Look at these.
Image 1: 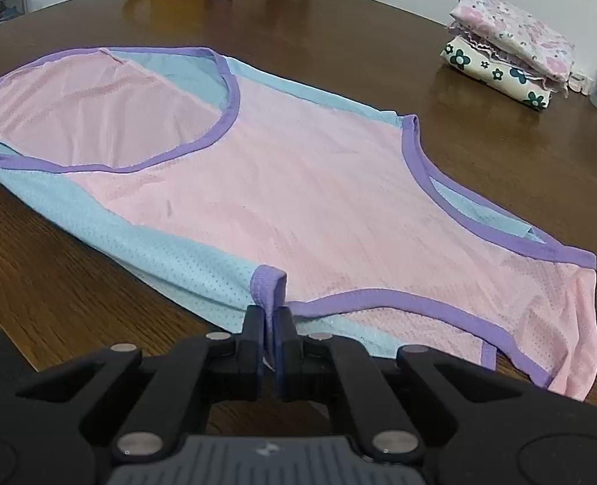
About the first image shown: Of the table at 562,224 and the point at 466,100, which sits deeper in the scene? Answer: The point at 466,100 is further.
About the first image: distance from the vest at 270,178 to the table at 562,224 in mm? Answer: 249 millimeters or so.
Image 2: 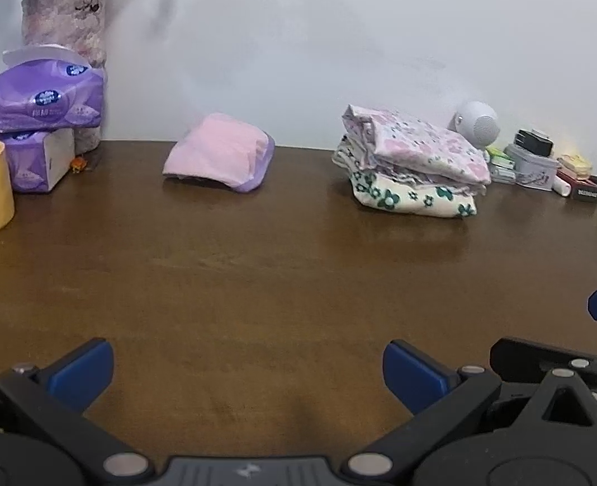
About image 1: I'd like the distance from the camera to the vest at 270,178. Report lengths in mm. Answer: I'd estimate 300 millimeters.
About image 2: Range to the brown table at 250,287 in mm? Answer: Close to 327 millimeters.
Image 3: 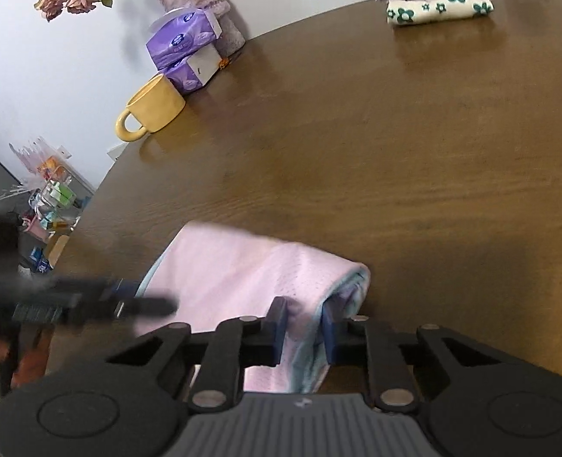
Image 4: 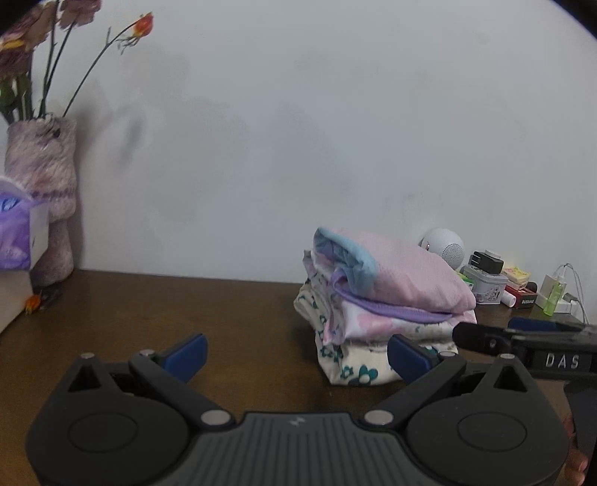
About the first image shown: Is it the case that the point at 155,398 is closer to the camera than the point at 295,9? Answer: yes
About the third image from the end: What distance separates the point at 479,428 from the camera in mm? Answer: Its depth is about 83 millimeters.
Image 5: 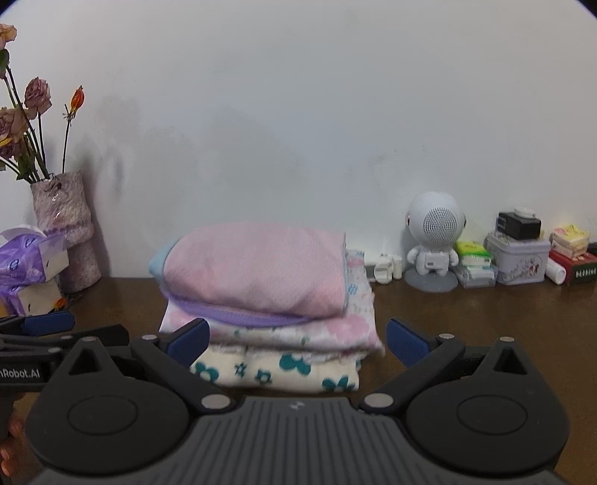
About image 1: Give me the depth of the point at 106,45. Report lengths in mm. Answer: The point at 106,45 sits about 434 millimeters away.
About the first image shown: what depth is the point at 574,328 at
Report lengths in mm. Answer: 229 millimeters.
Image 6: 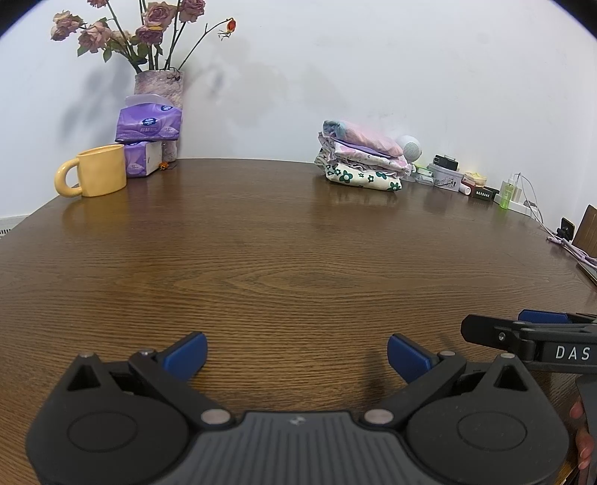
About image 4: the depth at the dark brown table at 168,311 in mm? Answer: About 307 millimeters.
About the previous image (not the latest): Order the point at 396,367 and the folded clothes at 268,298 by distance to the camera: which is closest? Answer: It looks like the folded clothes at 268,298 is nearer.
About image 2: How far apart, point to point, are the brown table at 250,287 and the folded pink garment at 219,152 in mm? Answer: Roughly 224 millimeters.
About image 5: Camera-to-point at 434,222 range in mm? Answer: Roughly 326 millimeters.
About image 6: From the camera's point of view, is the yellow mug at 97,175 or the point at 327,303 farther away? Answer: The yellow mug at 97,175 is further away.
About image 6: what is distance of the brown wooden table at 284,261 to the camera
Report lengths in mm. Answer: The camera is 252 millimeters from the brown wooden table at 284,261.
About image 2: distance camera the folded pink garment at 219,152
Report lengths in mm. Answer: 489 millimeters from the camera.
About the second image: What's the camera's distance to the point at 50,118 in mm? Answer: Approximately 385 millimeters.
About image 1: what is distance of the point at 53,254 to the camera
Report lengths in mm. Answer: Somewhere near 228 millimeters.
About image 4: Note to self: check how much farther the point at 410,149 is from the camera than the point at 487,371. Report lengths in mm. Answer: 340 millimeters farther.
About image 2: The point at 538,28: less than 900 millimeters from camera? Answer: yes
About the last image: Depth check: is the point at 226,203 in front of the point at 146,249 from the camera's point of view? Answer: no
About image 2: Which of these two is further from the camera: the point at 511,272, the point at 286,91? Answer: The point at 286,91 sits farther back.
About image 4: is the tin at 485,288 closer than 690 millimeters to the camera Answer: yes
